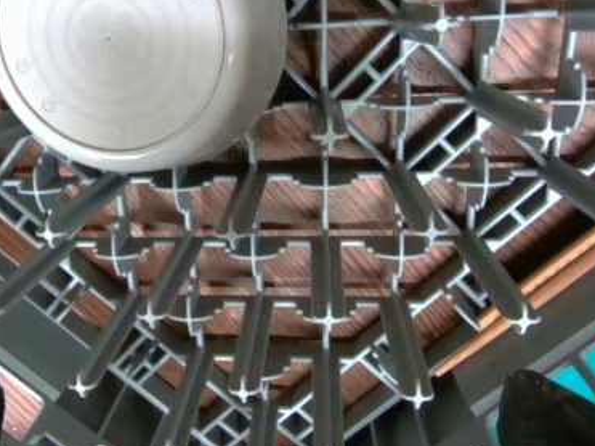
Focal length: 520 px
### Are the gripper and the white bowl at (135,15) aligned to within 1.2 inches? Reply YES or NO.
NO.

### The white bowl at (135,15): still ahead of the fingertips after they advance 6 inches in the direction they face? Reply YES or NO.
NO.

